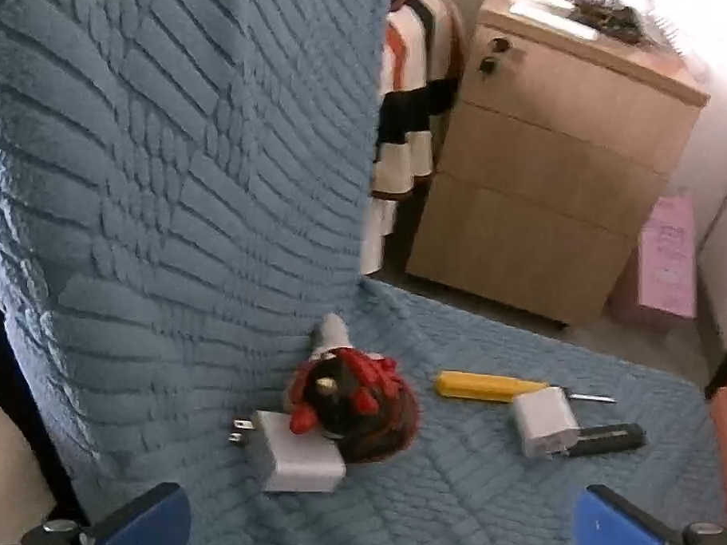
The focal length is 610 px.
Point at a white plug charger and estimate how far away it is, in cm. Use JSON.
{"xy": [294, 461], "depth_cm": 35.7}
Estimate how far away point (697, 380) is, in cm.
122.8
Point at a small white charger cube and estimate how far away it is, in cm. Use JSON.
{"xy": [543, 421], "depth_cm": 43.6}
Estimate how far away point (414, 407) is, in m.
0.404
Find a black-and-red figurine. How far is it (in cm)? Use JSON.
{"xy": [354, 397], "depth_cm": 33.8}
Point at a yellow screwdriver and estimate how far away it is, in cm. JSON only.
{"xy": [478, 385], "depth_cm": 46.5}
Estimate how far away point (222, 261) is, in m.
0.267
